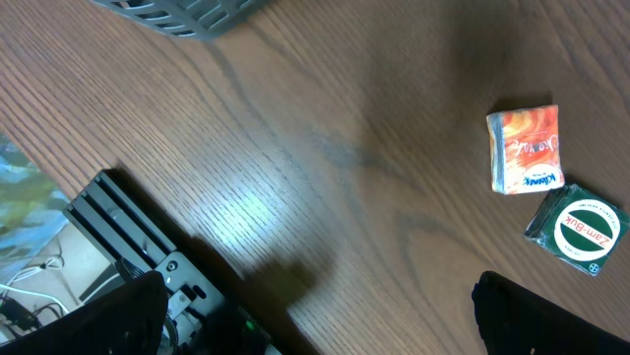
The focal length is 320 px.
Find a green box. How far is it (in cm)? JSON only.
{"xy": [578, 226], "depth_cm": 28.2}
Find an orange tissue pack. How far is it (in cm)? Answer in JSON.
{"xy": [524, 128], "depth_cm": 27.1}
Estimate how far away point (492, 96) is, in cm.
30.1
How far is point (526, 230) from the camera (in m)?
0.308
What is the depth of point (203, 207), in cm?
32.0
